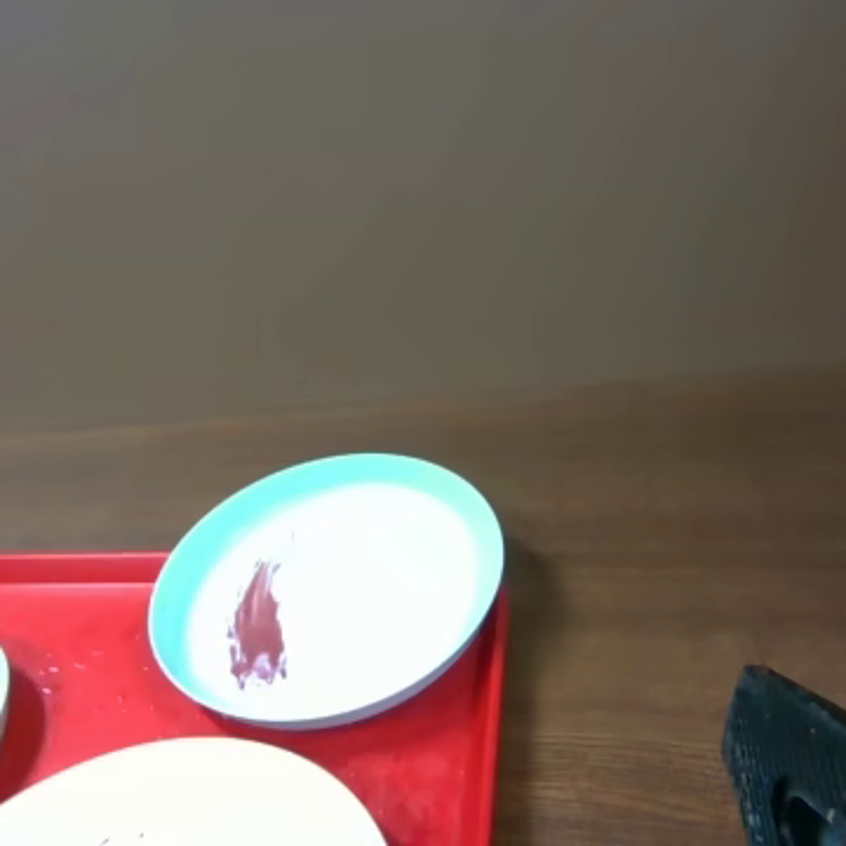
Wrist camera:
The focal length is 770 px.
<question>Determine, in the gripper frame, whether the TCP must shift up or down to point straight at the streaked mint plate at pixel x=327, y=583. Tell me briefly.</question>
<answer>Shift down.</answer>
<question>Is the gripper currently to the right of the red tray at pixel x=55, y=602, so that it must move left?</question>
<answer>yes</answer>
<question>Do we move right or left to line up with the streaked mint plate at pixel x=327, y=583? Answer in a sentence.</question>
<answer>Relative to the end effector, the streaked mint plate at pixel x=327, y=583 falls on the left.</answer>
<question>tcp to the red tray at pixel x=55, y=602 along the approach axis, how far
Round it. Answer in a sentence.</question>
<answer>The red tray at pixel x=55, y=602 lies ahead of the gripper tips, along the gripper axis, by 29 centimeters.</answer>
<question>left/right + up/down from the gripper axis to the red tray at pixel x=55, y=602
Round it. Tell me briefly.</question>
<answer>Go 18 centimeters left and 22 centimeters down.</answer>
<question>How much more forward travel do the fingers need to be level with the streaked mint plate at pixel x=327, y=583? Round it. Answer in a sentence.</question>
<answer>Projected onto the approach axis, the distance from the fingertips to the streaked mint plate at pixel x=327, y=583 comes to 26 centimeters.</answer>
